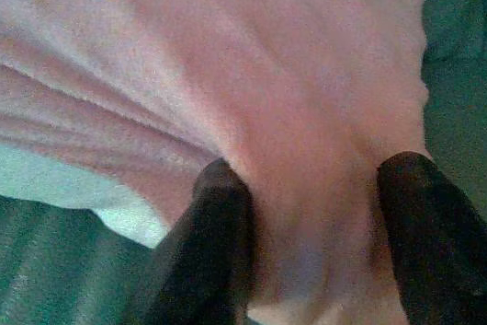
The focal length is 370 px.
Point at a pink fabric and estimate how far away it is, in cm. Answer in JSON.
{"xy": [162, 52], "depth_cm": 9.0}
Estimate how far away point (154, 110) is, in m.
0.092
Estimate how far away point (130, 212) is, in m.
0.110
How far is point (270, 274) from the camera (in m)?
0.081
